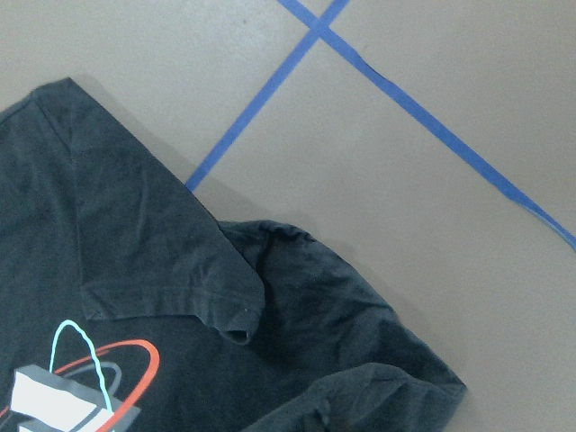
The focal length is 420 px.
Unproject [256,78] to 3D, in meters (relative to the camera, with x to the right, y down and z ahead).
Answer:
(-0.027, -0.110, 0.337)

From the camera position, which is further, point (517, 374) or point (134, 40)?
point (134, 40)

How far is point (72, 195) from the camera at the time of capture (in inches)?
13.31

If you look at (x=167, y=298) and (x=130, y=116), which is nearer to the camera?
(x=167, y=298)

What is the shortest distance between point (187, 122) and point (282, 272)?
0.148 meters

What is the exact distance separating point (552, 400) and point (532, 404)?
14 millimetres

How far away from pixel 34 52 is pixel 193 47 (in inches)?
6.04

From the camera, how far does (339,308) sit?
30.2cm

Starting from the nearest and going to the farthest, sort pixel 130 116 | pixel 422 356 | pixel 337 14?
1. pixel 422 356
2. pixel 337 14
3. pixel 130 116

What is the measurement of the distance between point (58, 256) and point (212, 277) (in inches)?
5.43

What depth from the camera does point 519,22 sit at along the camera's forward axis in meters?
0.302

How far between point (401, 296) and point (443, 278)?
0.033 meters

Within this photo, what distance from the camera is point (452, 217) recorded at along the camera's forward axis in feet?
1.009

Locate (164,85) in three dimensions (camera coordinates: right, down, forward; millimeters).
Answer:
(-105, -109, 351)

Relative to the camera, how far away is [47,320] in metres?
0.324

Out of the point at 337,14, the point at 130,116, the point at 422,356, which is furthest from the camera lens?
the point at 130,116

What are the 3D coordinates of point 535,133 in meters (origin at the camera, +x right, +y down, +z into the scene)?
(0.177, -0.058, 0.299)

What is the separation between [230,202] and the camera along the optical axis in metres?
0.338

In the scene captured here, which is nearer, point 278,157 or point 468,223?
point 468,223

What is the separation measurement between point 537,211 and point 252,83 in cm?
23.6

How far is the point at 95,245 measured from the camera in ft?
1.057

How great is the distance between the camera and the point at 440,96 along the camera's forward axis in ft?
1.019

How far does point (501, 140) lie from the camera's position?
30.2 cm
